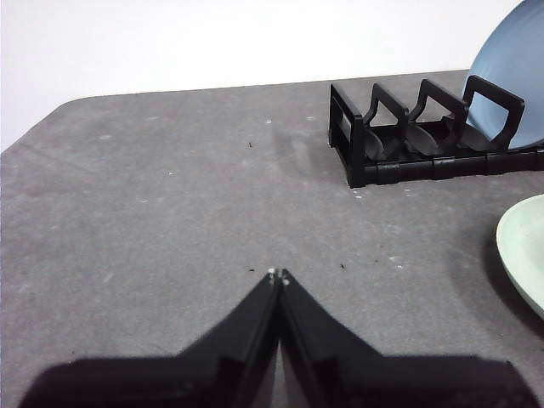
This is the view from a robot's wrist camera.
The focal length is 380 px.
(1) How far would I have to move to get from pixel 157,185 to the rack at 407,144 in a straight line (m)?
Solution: 0.282m
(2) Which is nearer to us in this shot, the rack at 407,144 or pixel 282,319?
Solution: pixel 282,319
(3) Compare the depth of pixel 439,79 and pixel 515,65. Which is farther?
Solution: pixel 439,79
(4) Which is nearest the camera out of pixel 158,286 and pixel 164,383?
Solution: pixel 164,383
